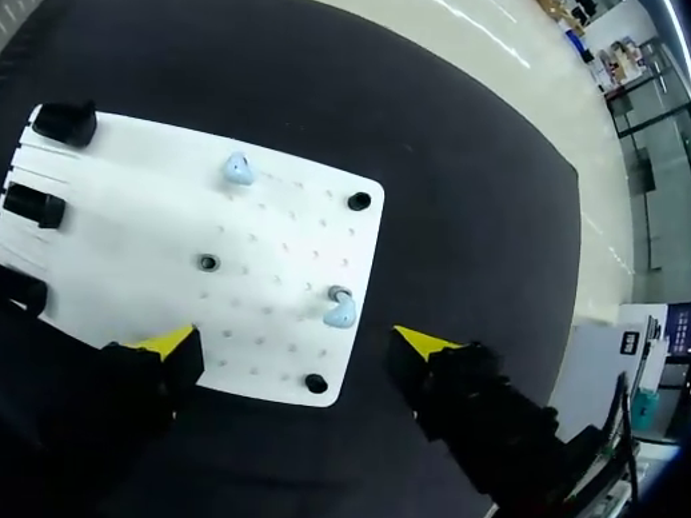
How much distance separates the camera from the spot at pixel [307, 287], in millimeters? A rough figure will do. 173 millimetres
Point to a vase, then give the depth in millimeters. I don't see any vase in this image.
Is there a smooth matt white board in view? Yes
